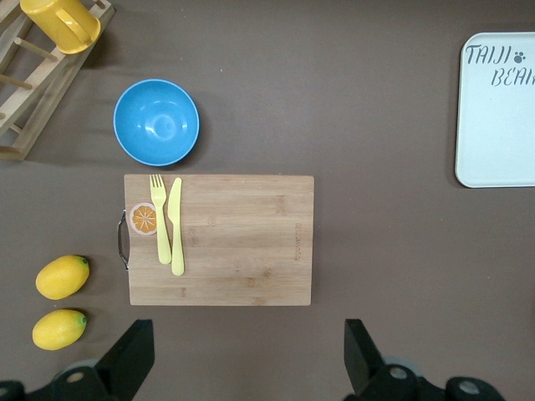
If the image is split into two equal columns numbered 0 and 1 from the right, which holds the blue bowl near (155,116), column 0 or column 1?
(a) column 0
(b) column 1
b
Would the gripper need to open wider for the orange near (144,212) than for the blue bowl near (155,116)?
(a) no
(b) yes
a
